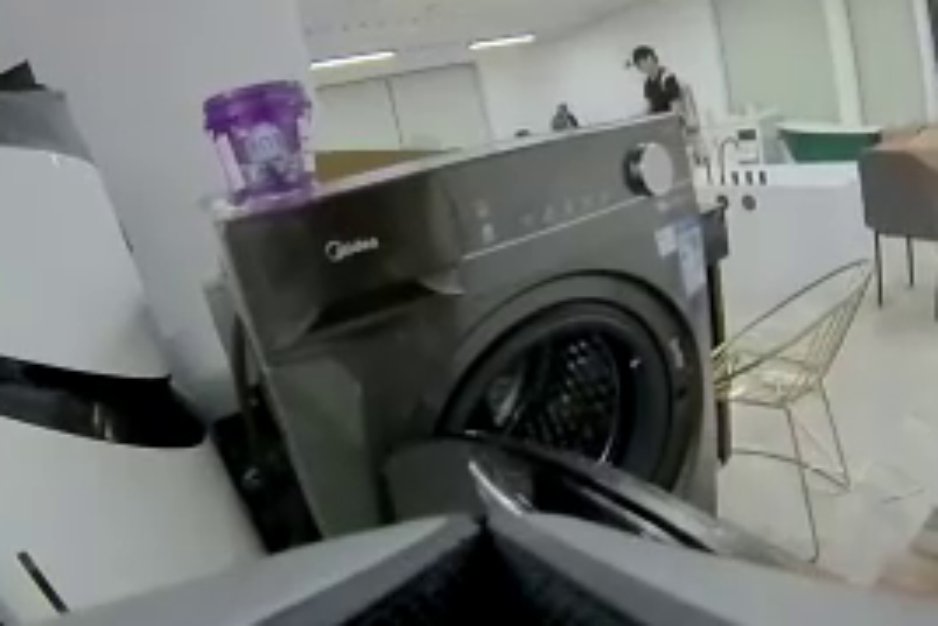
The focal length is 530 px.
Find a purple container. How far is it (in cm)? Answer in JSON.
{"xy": [260, 131], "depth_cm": 73.4}
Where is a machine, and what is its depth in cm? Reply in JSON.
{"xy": [484, 340], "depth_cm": 53.7}
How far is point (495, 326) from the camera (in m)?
0.539
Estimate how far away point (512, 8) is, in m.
5.262
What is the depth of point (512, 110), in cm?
571.6
